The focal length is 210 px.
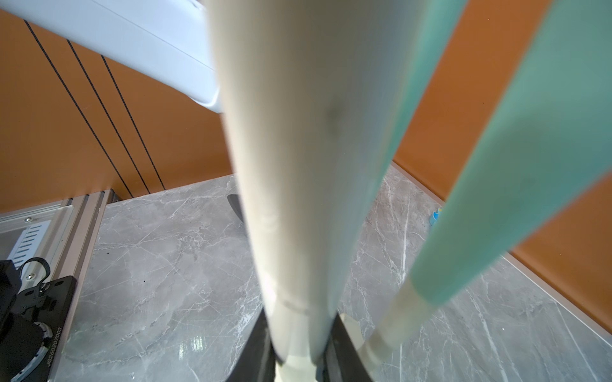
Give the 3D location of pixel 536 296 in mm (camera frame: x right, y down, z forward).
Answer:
(395, 171, 356)

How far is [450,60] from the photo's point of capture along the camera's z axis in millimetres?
454

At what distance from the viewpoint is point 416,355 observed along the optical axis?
29.2cm

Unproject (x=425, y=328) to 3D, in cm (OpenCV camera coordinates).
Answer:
(18.5, 19.5, 31.5)

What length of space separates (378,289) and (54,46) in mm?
645

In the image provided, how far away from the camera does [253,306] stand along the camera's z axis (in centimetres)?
32.9

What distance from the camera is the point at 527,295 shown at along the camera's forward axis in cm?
35.7

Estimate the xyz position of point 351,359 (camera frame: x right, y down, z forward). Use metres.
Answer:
(0.015, 0.047, 0.062)

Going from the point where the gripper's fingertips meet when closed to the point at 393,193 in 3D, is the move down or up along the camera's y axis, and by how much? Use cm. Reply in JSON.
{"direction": "up", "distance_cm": 3.5}

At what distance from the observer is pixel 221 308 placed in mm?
326

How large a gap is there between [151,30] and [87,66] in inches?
15.15

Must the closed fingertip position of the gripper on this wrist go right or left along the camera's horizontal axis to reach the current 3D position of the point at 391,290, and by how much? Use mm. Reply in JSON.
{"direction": "right", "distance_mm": 153}

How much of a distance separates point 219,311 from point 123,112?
41.0 centimetres

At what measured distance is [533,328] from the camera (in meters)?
0.321

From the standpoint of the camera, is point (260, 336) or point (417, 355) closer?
point (260, 336)

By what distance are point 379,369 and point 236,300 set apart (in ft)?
0.716

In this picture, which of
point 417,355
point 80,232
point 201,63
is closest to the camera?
point 201,63

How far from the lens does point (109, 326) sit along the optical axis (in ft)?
0.996

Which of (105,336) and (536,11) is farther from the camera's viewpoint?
(536,11)

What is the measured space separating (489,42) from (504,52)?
0.109 ft

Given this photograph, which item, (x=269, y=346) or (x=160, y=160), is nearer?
(x=269, y=346)

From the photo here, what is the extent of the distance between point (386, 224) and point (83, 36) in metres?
0.480

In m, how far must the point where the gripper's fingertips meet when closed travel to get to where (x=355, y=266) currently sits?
0.316

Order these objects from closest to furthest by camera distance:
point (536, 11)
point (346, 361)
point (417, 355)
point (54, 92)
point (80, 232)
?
point (346, 361) → point (417, 355) → point (536, 11) → point (54, 92) → point (80, 232)

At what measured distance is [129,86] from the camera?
415 millimetres

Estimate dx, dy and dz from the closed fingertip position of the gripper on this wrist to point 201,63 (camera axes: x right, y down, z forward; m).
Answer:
(-0.068, -0.130, 0.053)

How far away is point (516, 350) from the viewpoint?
300 millimetres
